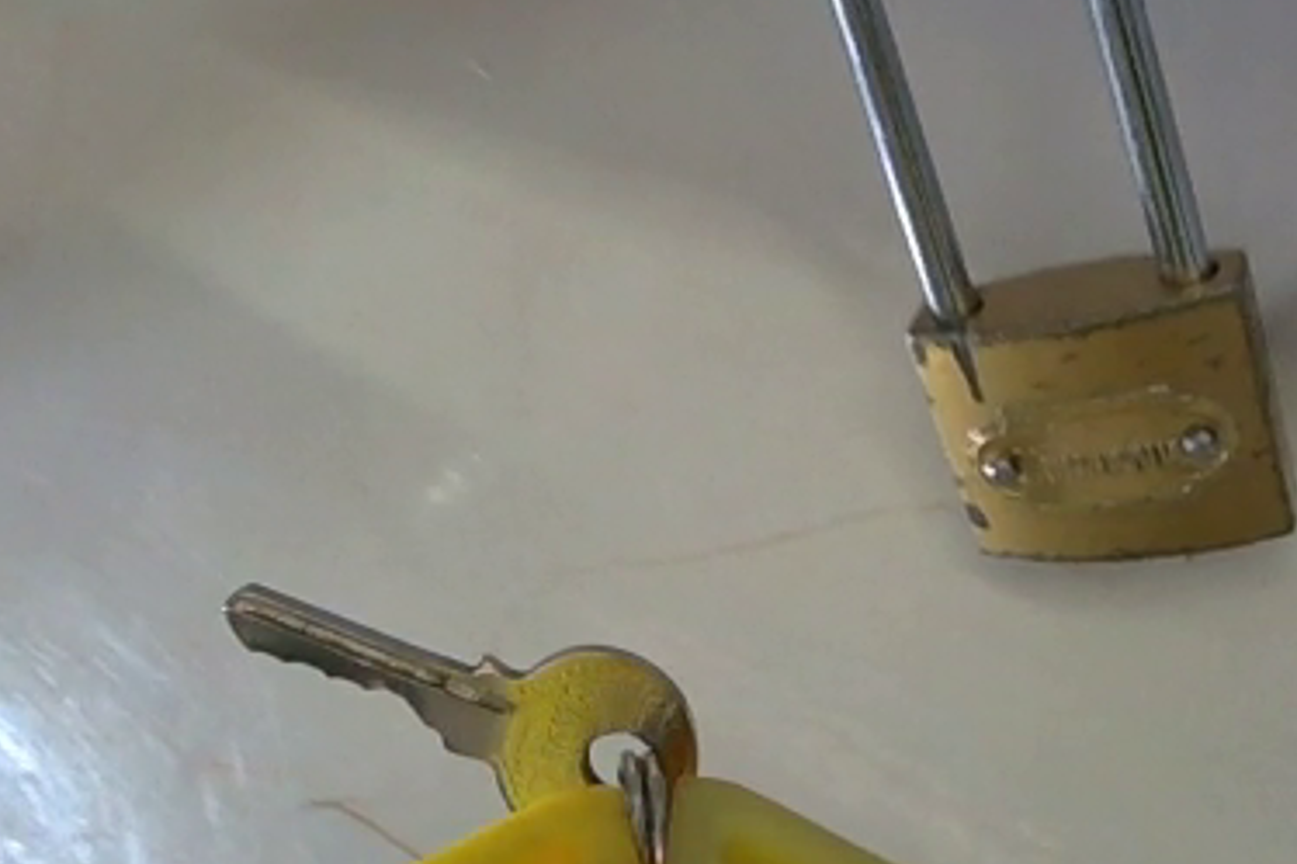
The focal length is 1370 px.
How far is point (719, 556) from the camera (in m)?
0.161
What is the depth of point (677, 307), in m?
0.164
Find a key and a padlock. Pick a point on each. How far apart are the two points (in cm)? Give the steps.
Key: at (532, 723), depth ≈ 9.2 cm
Padlock: at (1104, 393), depth ≈ 12.1 cm
Offset in the image plane ≈ 5.3 cm
Depth offset = 12.1 − 9.2 = 2.9 cm
Total distance = √(offset in the image plane² + depth offset²) = √(5.3² + 2.9²) = 6.0 cm
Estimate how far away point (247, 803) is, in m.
0.200
